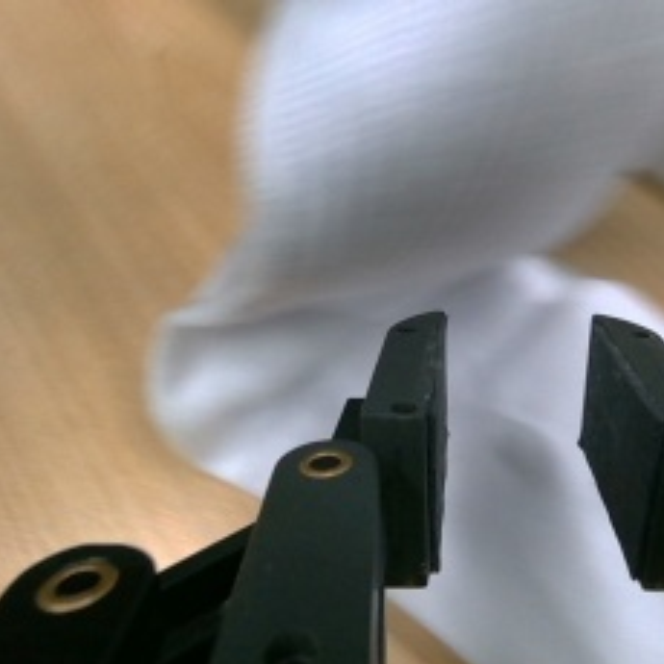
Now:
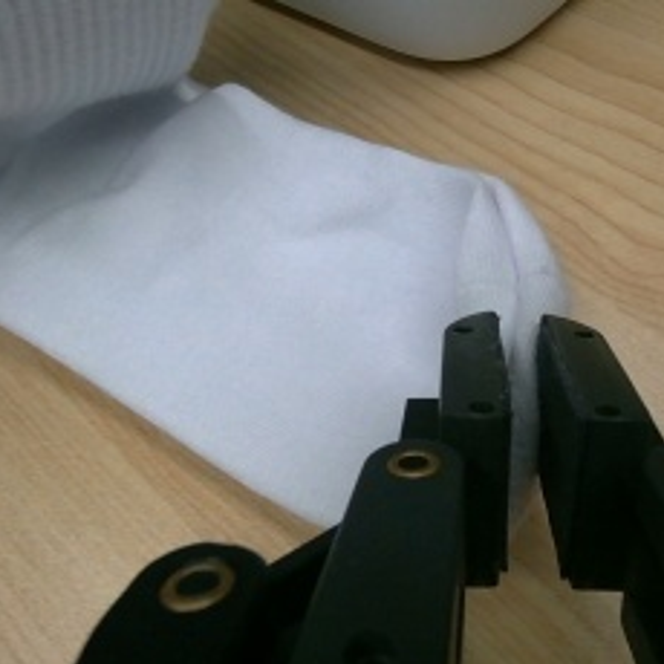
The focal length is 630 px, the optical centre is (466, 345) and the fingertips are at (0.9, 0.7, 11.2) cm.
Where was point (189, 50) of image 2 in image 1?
[561, 223]
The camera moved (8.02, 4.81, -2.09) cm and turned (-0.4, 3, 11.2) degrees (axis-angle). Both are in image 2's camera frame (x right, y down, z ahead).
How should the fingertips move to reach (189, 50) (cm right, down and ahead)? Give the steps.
Same point in image 1: (561, 223)
Lens distortion: small
Corrected for the turn = (561, 223) rotated by (0.4, -3, -11.2) degrees = (502, 206)
Parallax in x = 502 − 189 = 313 px
Pixels from centre = 502 − 466 = 36 px
Depth = (focal length × move right − pixels from centre × move ahead) / parallax = (630 × 8.02 − 36 × (-2.09)) / 313 = (5052.6 − (-75.24)) / 313 = 5127.84 / 313 = 16.4 cm
Right of the camera ≈ -7.3 cm
Down from the camera ≈ -7.8 cm
Offset = (right, down, depth) − fingertips = (-7.3, -7.8, 16.4) − (0.9, 0.7, 11.2) = (-8.2, -8.5, 5.2) cm
Is that point where the fingertips would close? no
